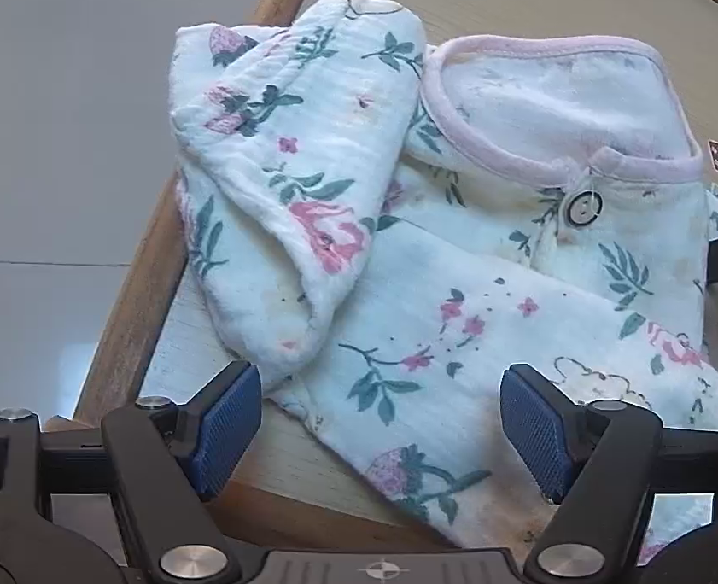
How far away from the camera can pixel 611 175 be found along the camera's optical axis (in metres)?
0.220

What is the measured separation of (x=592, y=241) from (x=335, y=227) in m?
0.099

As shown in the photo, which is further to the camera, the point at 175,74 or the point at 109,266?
the point at 109,266

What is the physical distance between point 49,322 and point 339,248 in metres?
0.547

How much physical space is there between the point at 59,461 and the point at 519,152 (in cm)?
18.6

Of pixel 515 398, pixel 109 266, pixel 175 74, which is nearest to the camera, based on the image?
pixel 515 398

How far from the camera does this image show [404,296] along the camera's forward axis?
7.94 inches

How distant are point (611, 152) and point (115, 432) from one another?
192 millimetres

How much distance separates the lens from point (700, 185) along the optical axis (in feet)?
0.725

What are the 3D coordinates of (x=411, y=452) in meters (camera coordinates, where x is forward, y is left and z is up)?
(0.191, -0.016, -0.049)

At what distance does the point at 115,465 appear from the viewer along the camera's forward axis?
0.085m

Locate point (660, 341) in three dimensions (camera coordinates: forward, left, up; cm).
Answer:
(19.4, -9.7, -1.8)

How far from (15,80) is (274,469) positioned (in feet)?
2.335

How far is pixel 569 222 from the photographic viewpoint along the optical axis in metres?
0.227

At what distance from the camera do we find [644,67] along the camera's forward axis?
0.734 feet

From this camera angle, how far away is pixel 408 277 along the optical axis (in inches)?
8.00

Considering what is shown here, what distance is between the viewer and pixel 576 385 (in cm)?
18.6

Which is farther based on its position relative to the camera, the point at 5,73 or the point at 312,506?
the point at 5,73

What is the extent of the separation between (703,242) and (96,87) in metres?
0.716

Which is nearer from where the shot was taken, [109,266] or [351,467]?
[351,467]

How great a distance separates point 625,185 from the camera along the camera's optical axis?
221mm

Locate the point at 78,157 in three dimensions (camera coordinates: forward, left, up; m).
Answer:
(0.691, 0.327, 0.149)

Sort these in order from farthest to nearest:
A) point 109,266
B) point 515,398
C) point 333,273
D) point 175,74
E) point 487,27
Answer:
point 109,266, point 487,27, point 175,74, point 333,273, point 515,398
